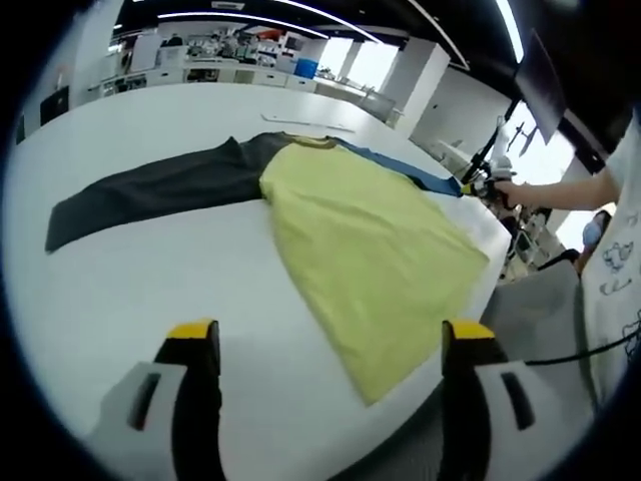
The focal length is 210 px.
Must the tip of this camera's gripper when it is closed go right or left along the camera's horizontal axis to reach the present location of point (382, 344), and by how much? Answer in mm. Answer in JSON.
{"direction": "right", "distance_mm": 50}

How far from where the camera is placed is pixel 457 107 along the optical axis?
3717mm

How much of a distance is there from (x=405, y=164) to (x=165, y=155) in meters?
0.574

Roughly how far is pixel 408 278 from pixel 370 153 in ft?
1.186

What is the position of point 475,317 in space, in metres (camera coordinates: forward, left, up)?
(0.230, -0.208, -0.118)

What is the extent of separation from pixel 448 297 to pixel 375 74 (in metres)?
6.382

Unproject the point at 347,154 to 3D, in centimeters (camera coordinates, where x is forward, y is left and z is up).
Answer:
(43.2, -3.9, 17.1)

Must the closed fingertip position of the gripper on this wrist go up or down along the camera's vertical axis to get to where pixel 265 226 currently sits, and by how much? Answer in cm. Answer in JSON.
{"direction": "up", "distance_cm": 5.8}

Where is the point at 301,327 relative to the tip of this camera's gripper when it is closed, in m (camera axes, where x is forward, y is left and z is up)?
(0.033, 0.019, -0.024)

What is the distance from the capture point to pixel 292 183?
0.277 m

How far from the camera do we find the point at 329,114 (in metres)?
0.688

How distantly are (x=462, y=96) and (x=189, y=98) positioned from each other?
557.8 cm

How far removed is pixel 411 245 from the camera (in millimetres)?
281

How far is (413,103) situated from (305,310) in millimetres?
4909

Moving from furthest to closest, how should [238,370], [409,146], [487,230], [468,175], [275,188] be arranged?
[468,175] → [409,146] → [487,230] → [275,188] → [238,370]

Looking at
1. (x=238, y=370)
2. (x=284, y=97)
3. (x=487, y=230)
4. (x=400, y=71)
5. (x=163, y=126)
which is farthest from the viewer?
(x=400, y=71)

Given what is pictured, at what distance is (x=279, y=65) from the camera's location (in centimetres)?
221.5

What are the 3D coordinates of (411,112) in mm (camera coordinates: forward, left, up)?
(3862, -1818, 2692)

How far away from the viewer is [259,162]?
291 millimetres

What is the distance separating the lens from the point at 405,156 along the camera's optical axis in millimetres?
635

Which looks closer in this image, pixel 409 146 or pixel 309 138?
pixel 309 138

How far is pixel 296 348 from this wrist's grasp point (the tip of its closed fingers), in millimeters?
46

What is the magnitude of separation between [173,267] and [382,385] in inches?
8.01

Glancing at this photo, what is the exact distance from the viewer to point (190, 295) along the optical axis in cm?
13.8

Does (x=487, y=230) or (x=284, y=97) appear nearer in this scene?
(x=487, y=230)

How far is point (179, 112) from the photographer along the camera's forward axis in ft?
1.189

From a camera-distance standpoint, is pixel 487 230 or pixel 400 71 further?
pixel 400 71
